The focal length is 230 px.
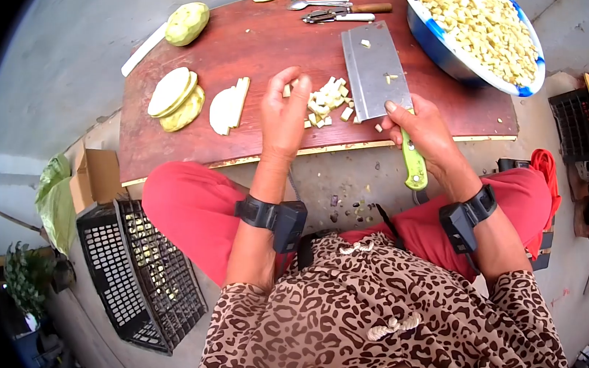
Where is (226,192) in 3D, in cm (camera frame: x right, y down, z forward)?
(-11.3, 1.3, 36.2)

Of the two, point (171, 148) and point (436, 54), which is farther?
point (171, 148)

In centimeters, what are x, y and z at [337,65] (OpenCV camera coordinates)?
(7.5, -22.4, 37.6)

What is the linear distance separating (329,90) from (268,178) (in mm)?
187

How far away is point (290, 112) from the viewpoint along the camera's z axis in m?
0.26

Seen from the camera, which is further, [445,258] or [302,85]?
[445,258]

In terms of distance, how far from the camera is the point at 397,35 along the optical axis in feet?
1.18

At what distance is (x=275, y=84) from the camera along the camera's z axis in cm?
27.3

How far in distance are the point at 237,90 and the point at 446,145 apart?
1.173 ft

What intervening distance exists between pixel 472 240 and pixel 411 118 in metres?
0.17

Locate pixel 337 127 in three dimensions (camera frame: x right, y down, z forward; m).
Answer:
(0.073, -0.099, 0.379)

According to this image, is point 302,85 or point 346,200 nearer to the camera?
point 302,85

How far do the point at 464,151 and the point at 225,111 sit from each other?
0.74 metres

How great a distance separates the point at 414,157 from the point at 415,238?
0.16 m

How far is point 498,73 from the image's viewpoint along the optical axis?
230mm

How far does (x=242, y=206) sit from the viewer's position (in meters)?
0.30

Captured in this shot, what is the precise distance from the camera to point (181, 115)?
0.39 meters

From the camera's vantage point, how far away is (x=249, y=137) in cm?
40.2

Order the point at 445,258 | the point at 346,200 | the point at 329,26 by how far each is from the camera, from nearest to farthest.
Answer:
the point at 445,258
the point at 329,26
the point at 346,200

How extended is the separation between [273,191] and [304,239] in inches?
7.04

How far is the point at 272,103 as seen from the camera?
0.883 ft

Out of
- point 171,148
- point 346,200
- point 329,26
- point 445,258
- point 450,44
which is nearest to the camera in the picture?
point 450,44

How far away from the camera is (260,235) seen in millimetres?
297
